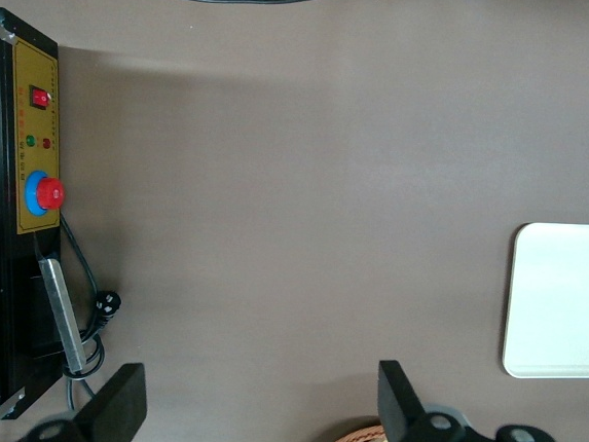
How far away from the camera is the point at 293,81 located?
0.576 metres

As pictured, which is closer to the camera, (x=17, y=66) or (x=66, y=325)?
(x=17, y=66)

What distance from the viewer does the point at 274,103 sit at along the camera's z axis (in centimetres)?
57.7

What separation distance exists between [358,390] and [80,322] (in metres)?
0.436

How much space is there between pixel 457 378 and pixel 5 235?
2.179 feet

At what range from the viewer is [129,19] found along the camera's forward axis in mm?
555

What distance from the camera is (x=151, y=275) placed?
59.4 cm

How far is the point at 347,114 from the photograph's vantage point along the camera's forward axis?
58.4 centimetres

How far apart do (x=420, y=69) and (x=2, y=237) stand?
1.889 feet

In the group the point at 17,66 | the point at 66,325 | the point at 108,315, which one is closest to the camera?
the point at 17,66

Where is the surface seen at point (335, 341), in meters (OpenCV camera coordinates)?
(0.065, 0.190, 0.622)

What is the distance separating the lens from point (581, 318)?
2.089ft

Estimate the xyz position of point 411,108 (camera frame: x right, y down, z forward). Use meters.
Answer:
(0.174, -0.167, 0.588)

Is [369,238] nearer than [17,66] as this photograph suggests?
No

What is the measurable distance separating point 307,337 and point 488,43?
1.717ft

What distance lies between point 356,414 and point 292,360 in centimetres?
14.2

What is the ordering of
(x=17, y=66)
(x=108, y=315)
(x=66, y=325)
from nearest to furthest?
(x=17, y=66)
(x=66, y=325)
(x=108, y=315)

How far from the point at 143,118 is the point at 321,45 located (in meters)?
0.273

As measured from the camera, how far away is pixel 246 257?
598 mm

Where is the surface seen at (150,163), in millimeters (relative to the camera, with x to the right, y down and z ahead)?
(-205, -81, 576)

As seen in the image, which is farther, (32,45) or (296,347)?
(296,347)

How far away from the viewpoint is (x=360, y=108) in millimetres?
584

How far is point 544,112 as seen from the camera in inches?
23.66
